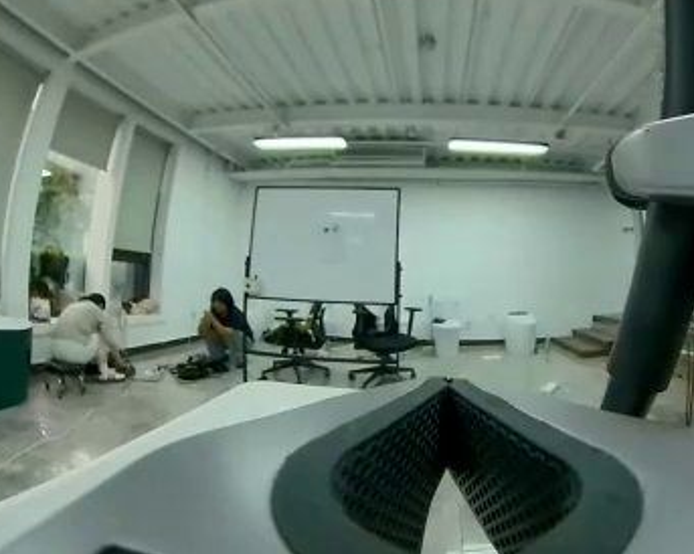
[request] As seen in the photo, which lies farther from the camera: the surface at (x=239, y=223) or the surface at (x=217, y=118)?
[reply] The surface at (x=239, y=223)
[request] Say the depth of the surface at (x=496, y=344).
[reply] Approximately 12.8 feet
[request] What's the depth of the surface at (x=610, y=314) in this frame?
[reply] Approximately 11.1 feet
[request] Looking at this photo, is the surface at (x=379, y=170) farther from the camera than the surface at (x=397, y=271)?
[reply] Yes
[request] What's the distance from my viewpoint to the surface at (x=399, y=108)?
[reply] Approximately 9.3 feet
